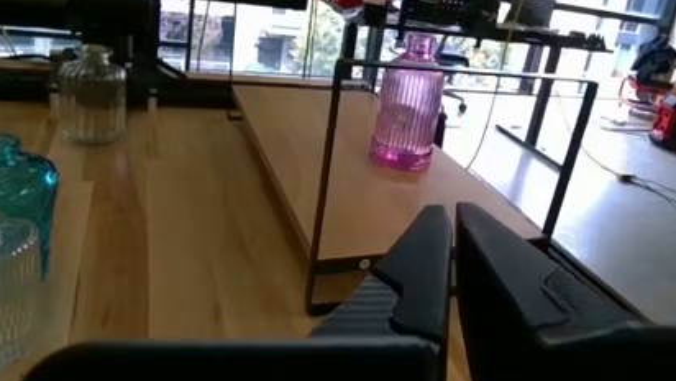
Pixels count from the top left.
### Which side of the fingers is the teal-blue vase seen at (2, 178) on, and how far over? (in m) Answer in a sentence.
The lateral move that lines the hand up with the teal-blue vase seen at (2, 178) is 0.245 m left.

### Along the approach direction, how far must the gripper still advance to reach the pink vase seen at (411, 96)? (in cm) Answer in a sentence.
For the fingertips to be even with the pink vase seen at (411, 96), the arm must advance 39.1 cm.

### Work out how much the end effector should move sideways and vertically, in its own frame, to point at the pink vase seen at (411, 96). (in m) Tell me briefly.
Move the gripper 0.001 m left and 0.087 m down.

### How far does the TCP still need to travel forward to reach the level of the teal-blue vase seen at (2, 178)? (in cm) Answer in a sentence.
Along the tool axis, the teal-blue vase seen at (2, 178) sits beyond the tool tip by 18.5 cm.

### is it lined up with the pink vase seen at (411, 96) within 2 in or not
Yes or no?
no

